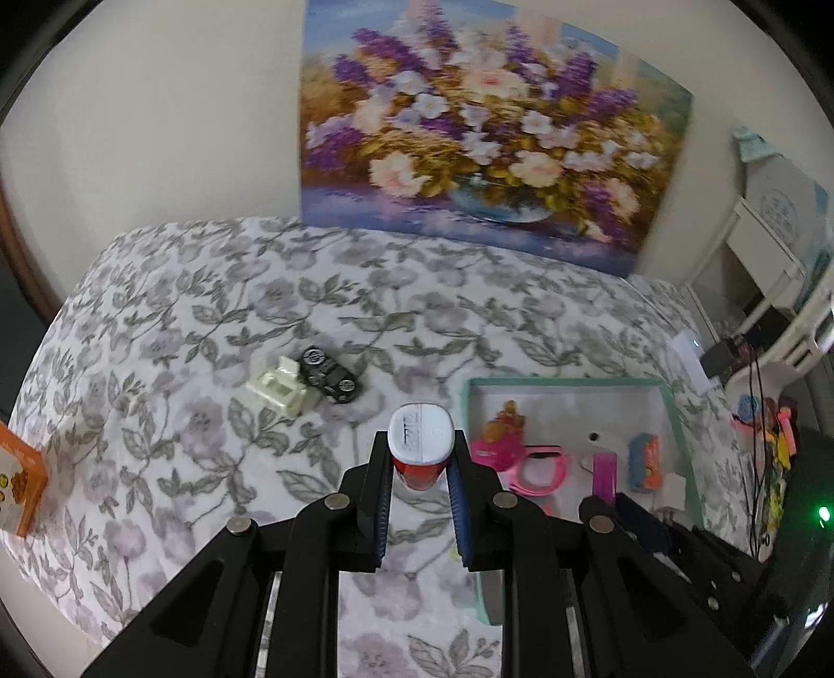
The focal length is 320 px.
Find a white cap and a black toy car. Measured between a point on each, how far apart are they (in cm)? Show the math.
White cap: pixel (417, 436), depth: about 9.8 cm
Black toy car: pixel (329, 374), depth: about 30.2 cm
Gap across the image: about 8.4 cm
Depth gap = 30.2 - 9.8 = 20.4 cm
Distance = sqrt(gap across the image^2 + depth gap^2) = sqrt(8.4^2 + 20.4^2) = 22.1 cm
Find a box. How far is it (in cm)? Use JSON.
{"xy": [673, 412], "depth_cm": 31.7}
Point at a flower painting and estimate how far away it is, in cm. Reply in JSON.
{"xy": [489, 129], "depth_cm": 35.3}
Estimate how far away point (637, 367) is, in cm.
38.5
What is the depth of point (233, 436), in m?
0.275
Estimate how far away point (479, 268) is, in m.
0.452
